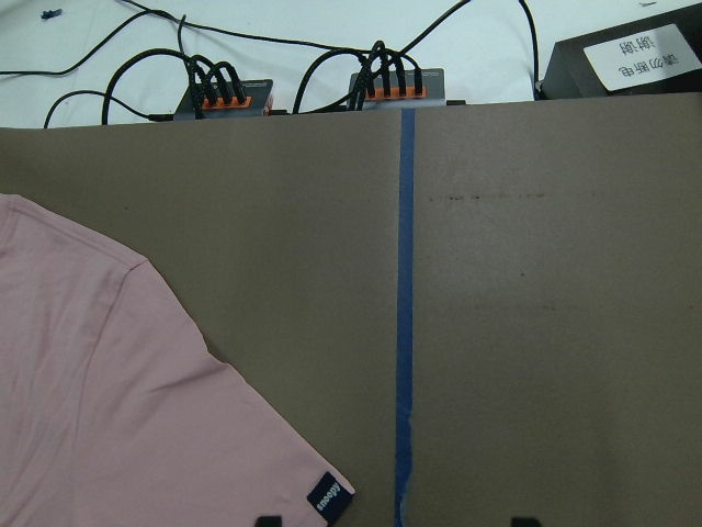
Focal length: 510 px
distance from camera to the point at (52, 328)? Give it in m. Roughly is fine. 0.35
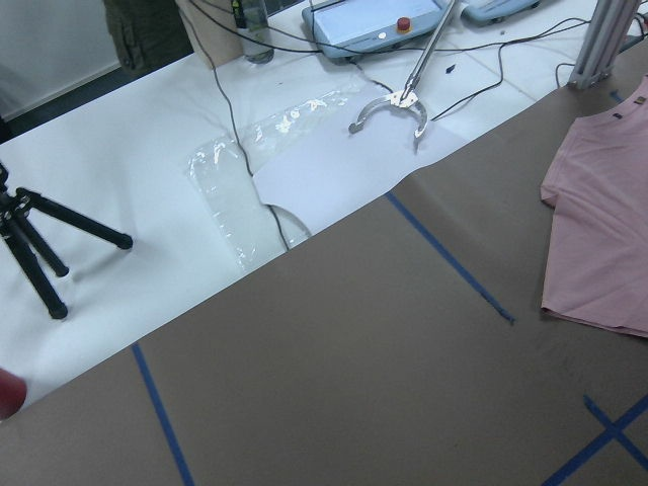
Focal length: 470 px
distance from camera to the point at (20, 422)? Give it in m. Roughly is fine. 0.57
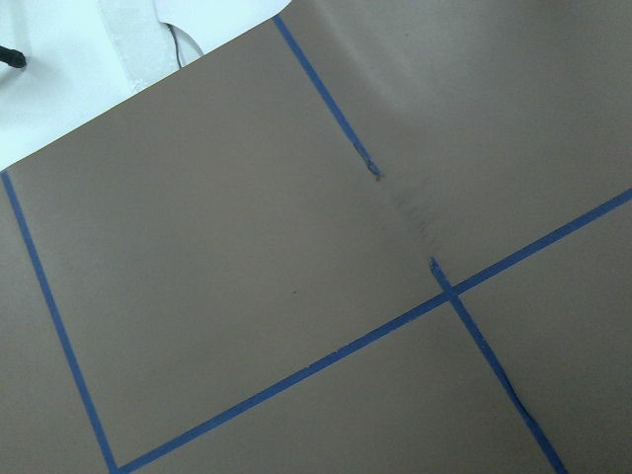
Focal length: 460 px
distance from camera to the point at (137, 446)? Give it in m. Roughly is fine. 0.47
